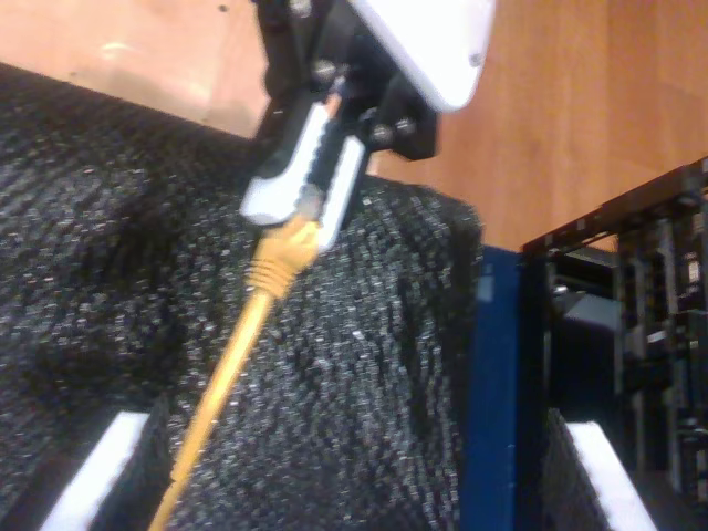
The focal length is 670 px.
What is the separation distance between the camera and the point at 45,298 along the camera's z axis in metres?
0.439

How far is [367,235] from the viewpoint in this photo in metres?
0.545

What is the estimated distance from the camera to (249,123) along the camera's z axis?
63.3 cm

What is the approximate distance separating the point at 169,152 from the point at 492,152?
131.3cm

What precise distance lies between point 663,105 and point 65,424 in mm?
1946

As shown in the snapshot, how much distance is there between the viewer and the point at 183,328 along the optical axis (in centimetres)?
47.2

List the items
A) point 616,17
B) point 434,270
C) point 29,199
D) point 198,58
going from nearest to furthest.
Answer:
1. point 29,199
2. point 434,270
3. point 198,58
4. point 616,17

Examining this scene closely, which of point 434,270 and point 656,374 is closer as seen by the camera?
point 656,374

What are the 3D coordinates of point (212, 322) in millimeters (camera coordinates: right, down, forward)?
(-107, 42, 482)

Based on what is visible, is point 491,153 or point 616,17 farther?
point 616,17

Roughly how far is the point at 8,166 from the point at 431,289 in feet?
1.063

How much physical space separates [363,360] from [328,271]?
0.074 metres

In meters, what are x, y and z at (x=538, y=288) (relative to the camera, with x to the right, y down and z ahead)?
(0.169, 0.024, 0.649)

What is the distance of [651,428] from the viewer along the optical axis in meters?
0.474

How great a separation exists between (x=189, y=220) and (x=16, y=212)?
0.110 m

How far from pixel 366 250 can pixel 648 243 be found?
214 mm

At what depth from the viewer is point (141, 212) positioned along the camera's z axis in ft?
1.550

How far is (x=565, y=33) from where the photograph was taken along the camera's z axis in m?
1.847

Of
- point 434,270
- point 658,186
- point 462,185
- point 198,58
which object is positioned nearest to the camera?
point 658,186

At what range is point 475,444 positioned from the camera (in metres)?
0.596

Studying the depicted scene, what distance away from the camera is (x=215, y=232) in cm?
49.1

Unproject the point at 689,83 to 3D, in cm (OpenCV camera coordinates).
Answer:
(98.2, -53.9, 203.7)
